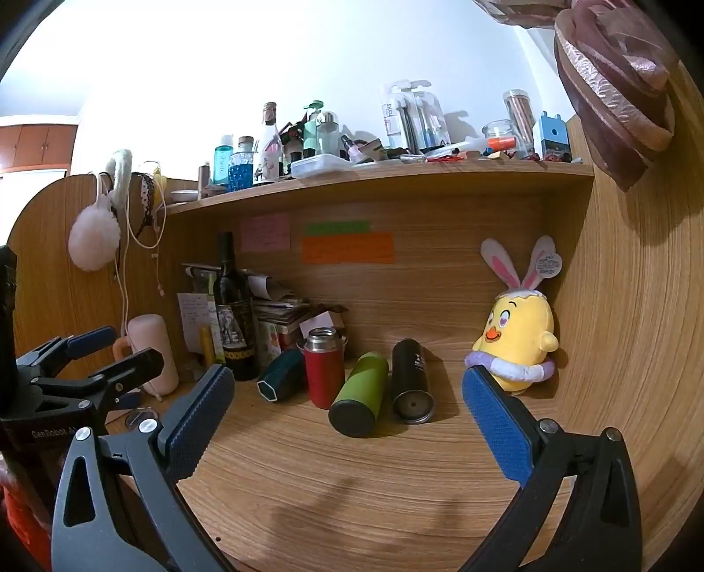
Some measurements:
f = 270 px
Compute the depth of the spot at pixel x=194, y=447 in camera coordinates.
0.070 m.
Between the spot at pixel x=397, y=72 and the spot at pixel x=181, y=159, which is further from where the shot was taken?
The spot at pixel x=181, y=159.
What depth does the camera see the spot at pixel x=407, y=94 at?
0.419 m.
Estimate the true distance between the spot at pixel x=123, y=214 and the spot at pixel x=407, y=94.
0.603 m.
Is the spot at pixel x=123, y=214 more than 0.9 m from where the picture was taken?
No.
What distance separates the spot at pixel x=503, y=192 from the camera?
0.414 m.
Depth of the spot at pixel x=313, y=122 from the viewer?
0.463 m.
